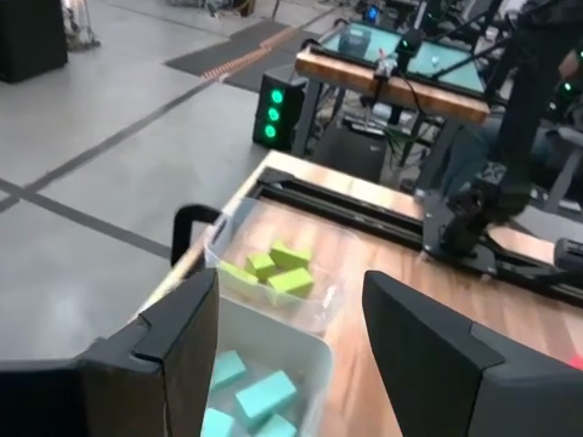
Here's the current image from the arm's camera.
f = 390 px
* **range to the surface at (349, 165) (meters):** 2.25
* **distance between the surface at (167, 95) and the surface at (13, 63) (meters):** 1.12
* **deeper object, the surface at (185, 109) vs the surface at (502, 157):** surface at (185, 109)
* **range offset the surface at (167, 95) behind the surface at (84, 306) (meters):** 1.82
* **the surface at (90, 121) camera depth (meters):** 2.64
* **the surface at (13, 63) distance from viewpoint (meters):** 2.76
